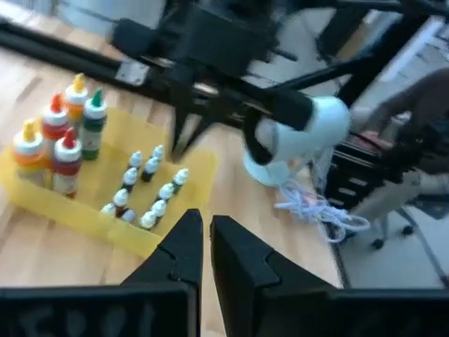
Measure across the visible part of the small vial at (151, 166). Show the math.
Real size: about 4.1 cm
Endpoints: (144, 181), (155, 158)
Apparent size = sqrt((155 - 144)^2 + (181 - 158)^2) = 25 px
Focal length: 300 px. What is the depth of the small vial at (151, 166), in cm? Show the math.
Depth = focal length * real size / apparent size = 300 * 4.1 / 25 = 49.2 cm
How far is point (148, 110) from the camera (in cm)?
60.1
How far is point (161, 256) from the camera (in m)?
0.070
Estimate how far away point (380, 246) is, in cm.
186.4
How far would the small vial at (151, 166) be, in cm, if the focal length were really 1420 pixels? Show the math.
Depth = focal length * real size / apparent size = 1420 * 4.1 / 25 = 232.9 cm
